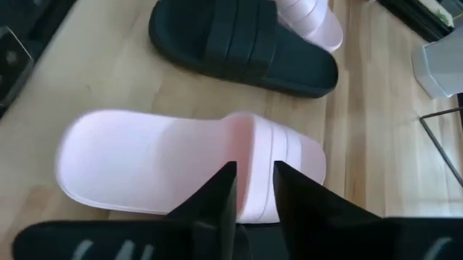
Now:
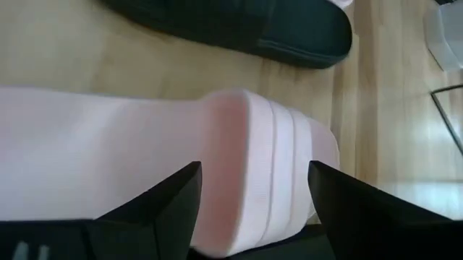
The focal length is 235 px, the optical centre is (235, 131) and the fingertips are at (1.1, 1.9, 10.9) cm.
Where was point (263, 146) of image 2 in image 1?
[263, 153]
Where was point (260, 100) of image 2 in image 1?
[262, 121]
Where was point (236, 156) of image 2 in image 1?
[245, 158]
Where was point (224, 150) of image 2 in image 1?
[237, 154]
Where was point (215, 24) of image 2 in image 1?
[232, 67]
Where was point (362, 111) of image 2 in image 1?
[352, 132]
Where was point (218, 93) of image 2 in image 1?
[233, 115]
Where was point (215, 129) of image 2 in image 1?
[232, 140]
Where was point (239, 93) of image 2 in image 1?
[247, 115]
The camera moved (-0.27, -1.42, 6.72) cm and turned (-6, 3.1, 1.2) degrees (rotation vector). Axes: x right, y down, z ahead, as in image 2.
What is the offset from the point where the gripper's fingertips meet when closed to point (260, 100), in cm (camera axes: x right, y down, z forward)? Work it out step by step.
Match in image 1: (262, 121)
Lens distortion: small
With the camera's turn undone = (262, 121) rotated by (6, -3.1, -1.2) degrees = (249, 96)
Disparity in x = 249 - 260 = -11 px
Pixels from centre = 249 - 235 = 14 px
Depth = (focal length * move right - pixels from centre * move ahead) / disparity = (235 * (-0.27) - 14 * 6.72) / (-11) = (-63.45 - 94.08) / (-11) = -157.53 / (-11) = 14.3 cm
Right of the camera = (x - centre x) * depth / focal length = (260 - 235) * 14.3 / 235 = 1.5 cm
Down from the camera = (y - centre y) * depth / focal length = (100 - 131) * 14.3 / 235 = -1.9 cm
Offset = (right, down, depth) - fingertips = (1.5, -1.9, 14.3) - (1.1, 1.9, 10.9) = (0.4, -3.8, 3.4) cm
Between the fingers? no
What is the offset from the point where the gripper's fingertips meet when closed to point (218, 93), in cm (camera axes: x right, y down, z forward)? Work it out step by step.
Match in image 1: (233, 115)
Lens distortion: small
With the camera's turn undone = (233, 115) rotated by (6, -3.1, -1.2) degrees = (220, 90)
Disparity in y = 90 - 93 = -3 px, too small to triangulate
Depth by eye ≈ 13.9 cm
Right of the camera = (x - centre x) * depth / focal length = (218 - 235) * 13.9 / 235 = -1.0 cm
Down from the camera = (y - centre y) * depth / focal length = (93 - 131) * 13.9 / 235 = -2.2 cm
Offset = (right, down, depth) - fingertips = (-1.0, -2.2, 13.9) - (1.1, 1.9, 10.9) = (-2.1, -4.1, 3.0) cm
Between the fingers? no
